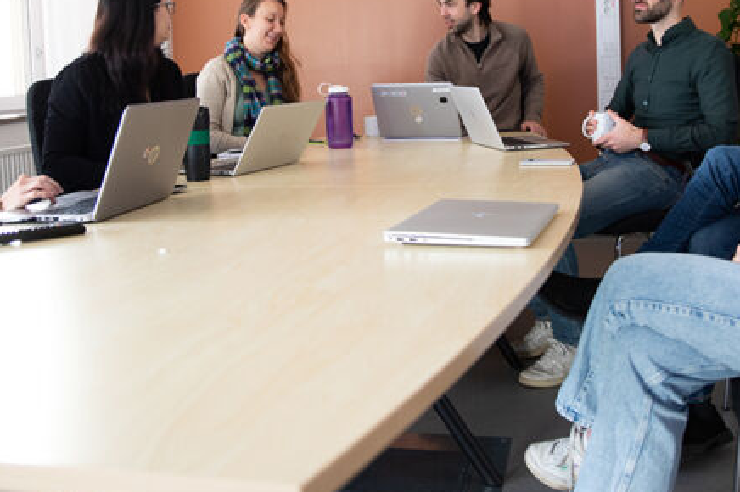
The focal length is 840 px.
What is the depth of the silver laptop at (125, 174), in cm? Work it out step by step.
Opposite edges: (39, 214), (198, 104)
Actual span: about 39.6 cm
Apparent span = sqrt((198 - 39)^2 + (214 - 104)^2) = 193 px
Depth = focal length * actual span / apparent span = 840 * 39.6 / 193 = 172.4 cm
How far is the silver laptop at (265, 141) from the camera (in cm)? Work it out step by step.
Opposite edges: (213, 174), (323, 103)
Actual span: about 37.2 cm
Apparent span = sqrt((323 - 213)^2 + (174 - 103)^2) = 131 px
Depth = focal length * actual span / apparent span = 840 * 37.2 / 131 = 238.5 cm
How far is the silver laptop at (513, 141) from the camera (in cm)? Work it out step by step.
Opposite edges: (449, 86), (550, 149)
Actual span: about 38.4 cm
Apparent span = sqrt((550 - 449)^2 + (149 - 86)^2) = 119 px
Depth = focal length * actual span / apparent span = 840 * 38.4 / 119 = 271.1 cm
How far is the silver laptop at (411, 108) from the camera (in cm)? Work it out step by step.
Opposite edges: (374, 111), (457, 111)
Actual span: about 29.8 cm
Apparent span = 457 - 374 = 83 px
Depth = focal length * actual span / apparent span = 840 * 29.8 / 83 = 301.6 cm
